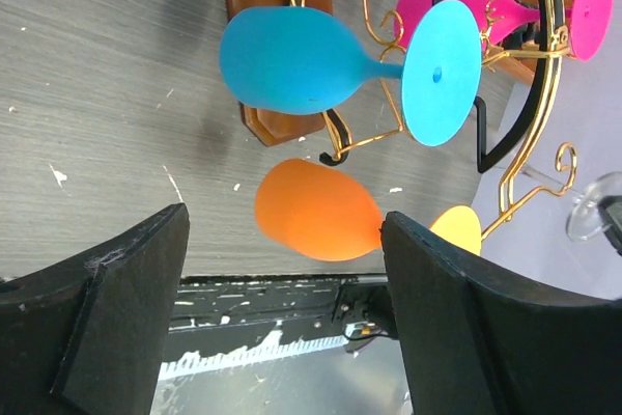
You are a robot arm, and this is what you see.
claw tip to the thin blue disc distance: 128 millimetres
